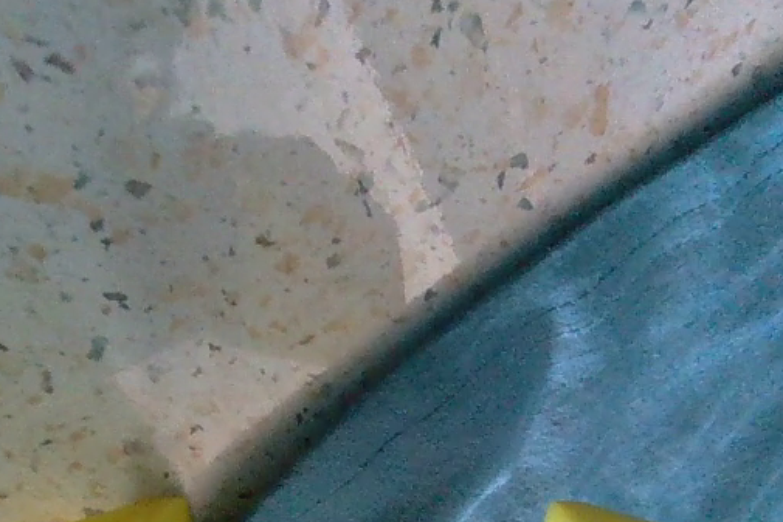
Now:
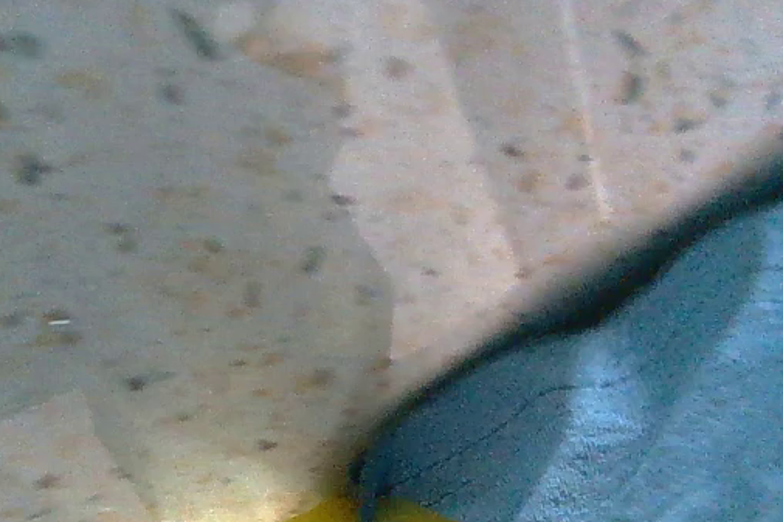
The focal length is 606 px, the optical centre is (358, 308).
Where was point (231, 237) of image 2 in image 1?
[16, 336]
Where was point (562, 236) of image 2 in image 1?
[329, 308]
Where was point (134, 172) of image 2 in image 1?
out of view
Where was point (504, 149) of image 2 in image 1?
[253, 244]
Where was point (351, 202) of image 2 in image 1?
[121, 298]
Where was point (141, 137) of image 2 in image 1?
out of view
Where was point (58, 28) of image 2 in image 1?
out of view
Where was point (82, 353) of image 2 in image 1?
out of view
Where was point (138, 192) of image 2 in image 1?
out of view
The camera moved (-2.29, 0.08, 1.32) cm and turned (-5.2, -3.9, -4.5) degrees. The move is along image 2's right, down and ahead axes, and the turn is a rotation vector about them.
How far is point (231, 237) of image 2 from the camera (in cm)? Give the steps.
Same point in image 1: (16, 336)
Lens distortion: small
With the camera's turn undone = (16, 336) rotated by (5.2, 3.9, 4.5) degrees = (69, 257)
Parallax in x = 69 - 231 = -162 px
Pixels from centre = 69 - 358 = -289 px
Depth = (focal length * move right - pixels from centre * move ahead) / parallax = (606 * (-2.29) - (-289) * 1.32) / (-162) = (-1387.74 - (-381.48)) / (-162) = -1006.26 / (-162) = 6.2 cm
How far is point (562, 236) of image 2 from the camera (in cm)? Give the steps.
Same point in image 1: (329, 308)
Lens distortion: small
With the camera's turn undone = (329, 308) rotated by (5.2, 3.9, 4.5) degrees = (372, 252)
Parallax in x = 372 - 562 = -190 px
Pixels from centre = 372 - 358 = 14 px
Depth = (focal length * move right - pixels from centre * move ahead) / parallax = (606 * (-2.29) - 14 * 1.32) / (-190) = (-1387.74 - 18.48) / (-190) = -1406.22 / (-190) = 7.4 cm
